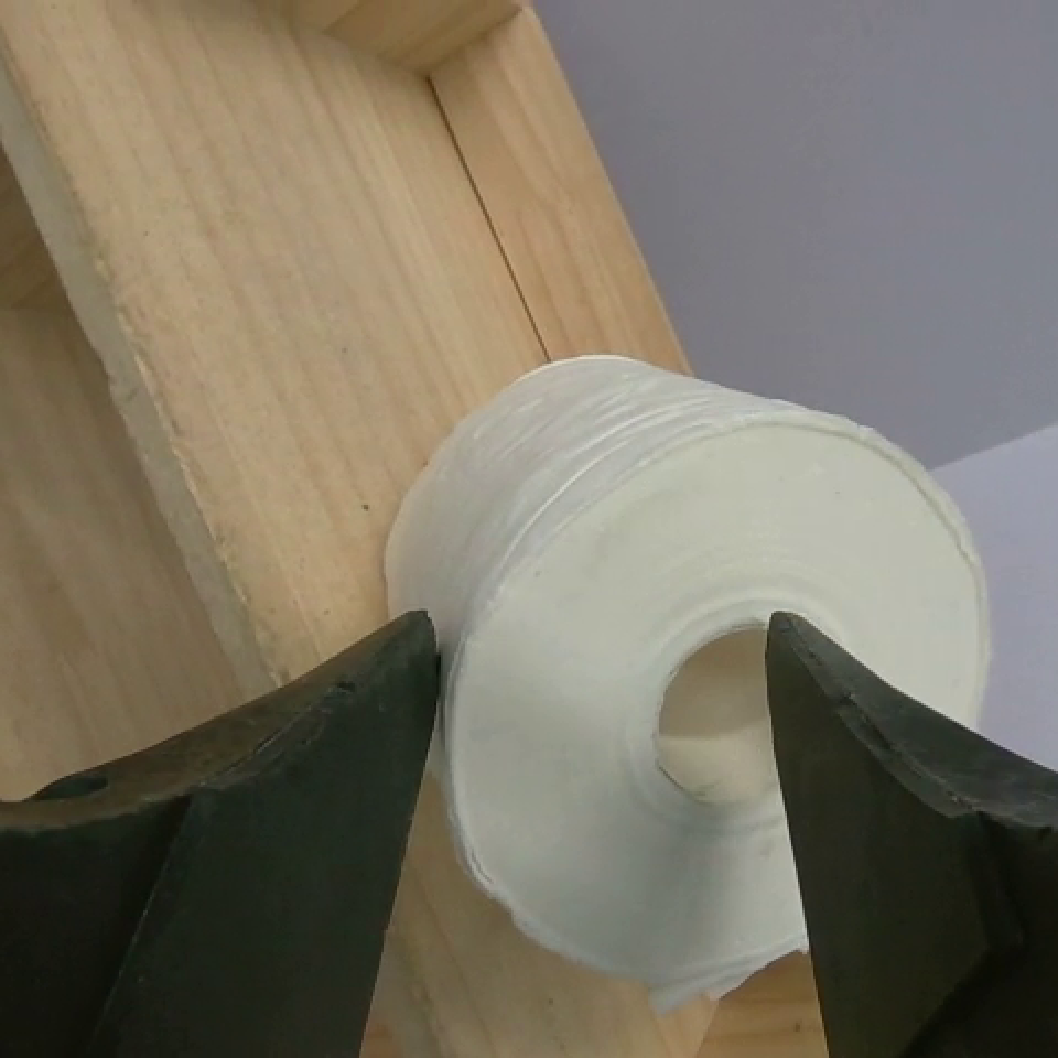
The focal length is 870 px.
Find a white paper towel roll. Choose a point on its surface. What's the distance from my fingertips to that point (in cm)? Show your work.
Where the fingertips would meet: pixel (598, 632), depth ≈ 14.9 cm
White paper towel roll: pixel (605, 534), depth ≈ 14.1 cm
Ahead = object depth − fingertip depth = 14.1 − 14.9 = -0.8 cm
Right of the fingertips ≈ 0.1 cm
Down from the fingertips ≈ -1.7 cm
Distance = √(ahead² + right² + down²) = √((-0.8)² + 0.1² + (-1.7)²) = 1.9 cm
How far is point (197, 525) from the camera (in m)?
0.20
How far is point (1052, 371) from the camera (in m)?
0.50
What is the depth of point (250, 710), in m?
0.10
